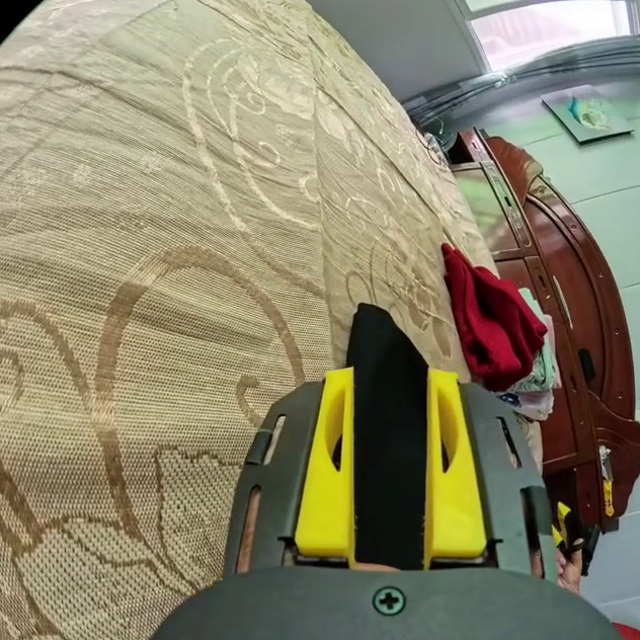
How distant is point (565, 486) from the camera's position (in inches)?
30.58

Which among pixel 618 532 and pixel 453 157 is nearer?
pixel 618 532

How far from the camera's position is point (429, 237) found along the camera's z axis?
0.64 metres

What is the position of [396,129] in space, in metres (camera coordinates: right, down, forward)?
(0.225, -0.685, 0.886)

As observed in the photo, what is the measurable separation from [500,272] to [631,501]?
1.39 m

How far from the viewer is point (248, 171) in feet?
0.77

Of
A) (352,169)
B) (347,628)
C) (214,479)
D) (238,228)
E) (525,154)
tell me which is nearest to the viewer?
(347,628)

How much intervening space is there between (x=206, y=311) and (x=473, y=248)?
1.26 meters

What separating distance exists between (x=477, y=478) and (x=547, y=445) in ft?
4.19

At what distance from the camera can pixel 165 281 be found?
0.15m

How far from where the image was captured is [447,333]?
51.6 cm

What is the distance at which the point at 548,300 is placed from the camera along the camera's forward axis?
1.05 meters

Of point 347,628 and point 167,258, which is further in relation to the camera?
point 167,258

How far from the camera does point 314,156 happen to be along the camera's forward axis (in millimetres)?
320

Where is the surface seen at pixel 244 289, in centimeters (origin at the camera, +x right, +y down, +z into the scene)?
(-5.0, -2.1, 19.1)

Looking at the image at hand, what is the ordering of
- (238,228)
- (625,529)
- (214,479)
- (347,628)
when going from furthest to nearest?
(625,529)
(238,228)
(214,479)
(347,628)

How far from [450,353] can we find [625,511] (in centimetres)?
146.0

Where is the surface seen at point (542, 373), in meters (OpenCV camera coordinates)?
(0.652, 0.134, 0.662)

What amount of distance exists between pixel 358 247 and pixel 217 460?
0.28 m

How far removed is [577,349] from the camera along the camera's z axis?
98.3 centimetres

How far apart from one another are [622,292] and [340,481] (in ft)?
5.73

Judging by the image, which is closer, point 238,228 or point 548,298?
point 238,228

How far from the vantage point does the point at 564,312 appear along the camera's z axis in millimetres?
1000
